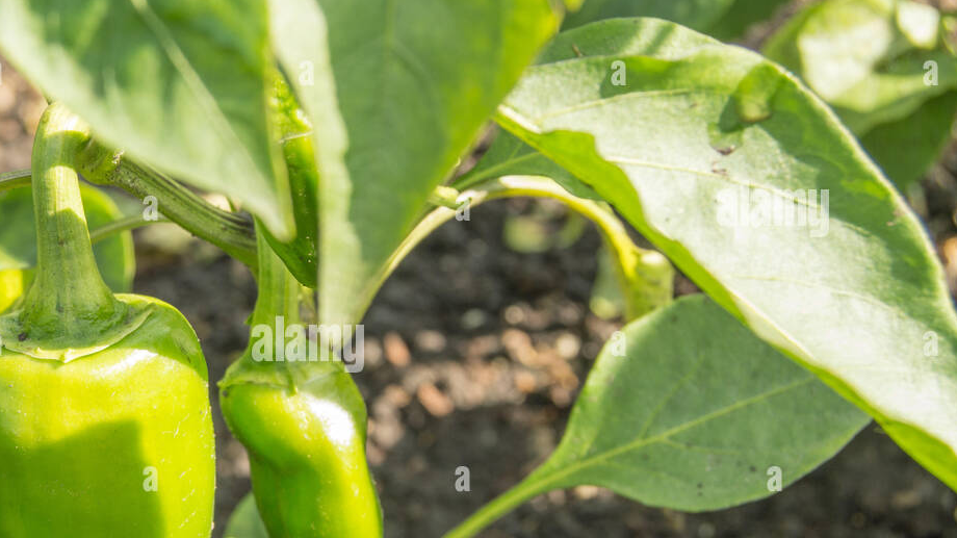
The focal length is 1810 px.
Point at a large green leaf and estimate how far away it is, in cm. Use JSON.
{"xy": [696, 415], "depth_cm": 37.5}
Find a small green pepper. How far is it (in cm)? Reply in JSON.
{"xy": [89, 462], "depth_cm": 30.3}
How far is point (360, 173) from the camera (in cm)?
24.1
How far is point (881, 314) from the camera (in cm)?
28.5
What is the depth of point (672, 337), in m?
0.38
